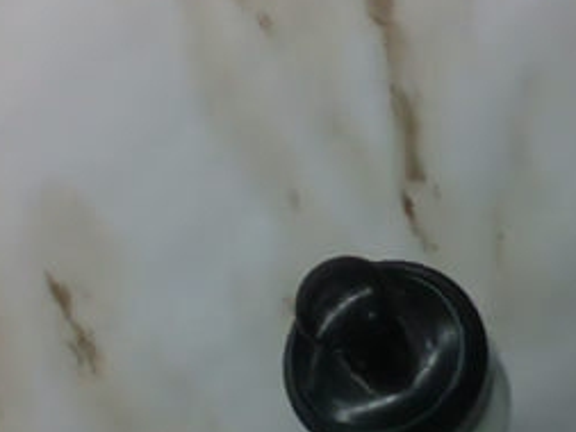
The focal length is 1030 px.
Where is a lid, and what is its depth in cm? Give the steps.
Pixel: (388, 335)
Edge pixels: (285, 352), (487, 370)
Apparent size = sqrt((487 - 285)^2 + (370 - 352)^2) = 203 px
Physical size: about 6.1 cm
Depth = focal length * physical size / apparent size = 1030 * 6.1 / 203 = 31.0 cm
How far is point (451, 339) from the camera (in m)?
0.305
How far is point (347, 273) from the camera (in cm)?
27.7
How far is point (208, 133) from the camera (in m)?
0.409
